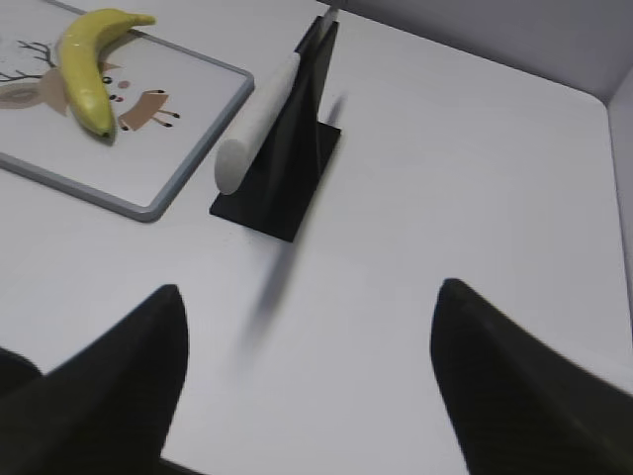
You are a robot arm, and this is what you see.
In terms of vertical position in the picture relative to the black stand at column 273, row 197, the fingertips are further down.
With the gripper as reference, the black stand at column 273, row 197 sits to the left.
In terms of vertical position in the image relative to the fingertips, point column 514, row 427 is further down.
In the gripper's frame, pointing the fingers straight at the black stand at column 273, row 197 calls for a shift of 2.9 cm to the left and 8.1 cm down.
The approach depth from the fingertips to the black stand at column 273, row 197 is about 28.6 cm.
